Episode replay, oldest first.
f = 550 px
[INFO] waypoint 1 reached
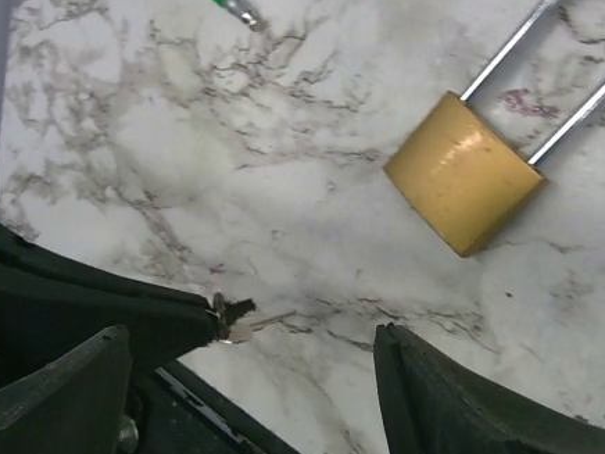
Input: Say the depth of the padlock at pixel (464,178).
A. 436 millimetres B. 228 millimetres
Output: B.
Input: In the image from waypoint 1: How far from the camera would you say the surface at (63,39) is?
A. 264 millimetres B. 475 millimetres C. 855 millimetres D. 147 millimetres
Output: B.
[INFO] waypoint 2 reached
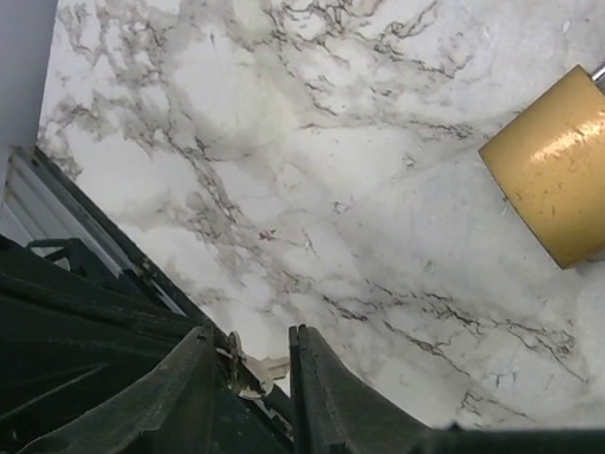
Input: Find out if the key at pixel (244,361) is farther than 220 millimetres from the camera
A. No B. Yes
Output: A.
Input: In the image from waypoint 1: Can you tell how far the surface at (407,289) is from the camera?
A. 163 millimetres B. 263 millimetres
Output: B.
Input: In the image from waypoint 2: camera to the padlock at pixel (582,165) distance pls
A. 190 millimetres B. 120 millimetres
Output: A.
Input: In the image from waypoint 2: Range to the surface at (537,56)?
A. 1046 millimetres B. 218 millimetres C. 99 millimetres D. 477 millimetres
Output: B.
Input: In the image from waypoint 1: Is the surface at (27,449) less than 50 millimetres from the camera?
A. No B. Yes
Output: A.
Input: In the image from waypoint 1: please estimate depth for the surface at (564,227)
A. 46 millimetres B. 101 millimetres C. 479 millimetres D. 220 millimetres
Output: D.
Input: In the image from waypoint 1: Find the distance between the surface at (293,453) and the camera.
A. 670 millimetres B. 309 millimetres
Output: B.
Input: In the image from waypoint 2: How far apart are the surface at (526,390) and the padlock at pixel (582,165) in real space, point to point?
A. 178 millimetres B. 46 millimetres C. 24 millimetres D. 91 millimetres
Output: D.
